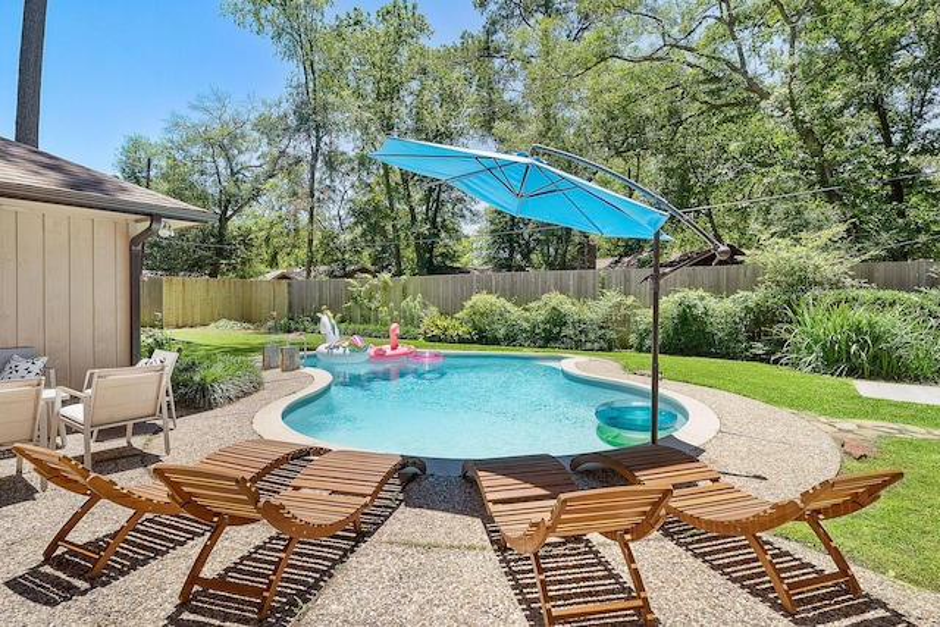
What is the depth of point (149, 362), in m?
5.781
